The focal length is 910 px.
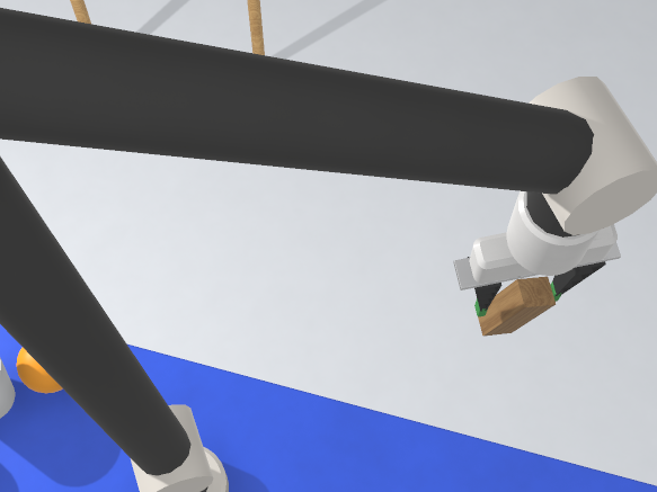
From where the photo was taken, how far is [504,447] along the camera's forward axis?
0.946 meters

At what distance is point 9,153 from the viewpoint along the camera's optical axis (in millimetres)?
2054

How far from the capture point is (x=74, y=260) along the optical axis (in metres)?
1.931

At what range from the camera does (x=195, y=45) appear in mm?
363

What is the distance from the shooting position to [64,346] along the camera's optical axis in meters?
0.493

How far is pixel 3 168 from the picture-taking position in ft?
1.255

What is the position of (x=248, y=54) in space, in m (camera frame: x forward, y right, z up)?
(0.377, -0.033, 0.080)

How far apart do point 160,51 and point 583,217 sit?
0.263 meters

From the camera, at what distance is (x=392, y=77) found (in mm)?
2160

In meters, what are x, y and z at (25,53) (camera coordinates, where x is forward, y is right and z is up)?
(0.313, -0.105, 0.067)

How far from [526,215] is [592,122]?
103mm

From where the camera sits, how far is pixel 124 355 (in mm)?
569

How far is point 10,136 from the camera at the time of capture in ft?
1.076

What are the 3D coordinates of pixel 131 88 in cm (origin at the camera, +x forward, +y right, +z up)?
(33.4, -7.3, 5.8)
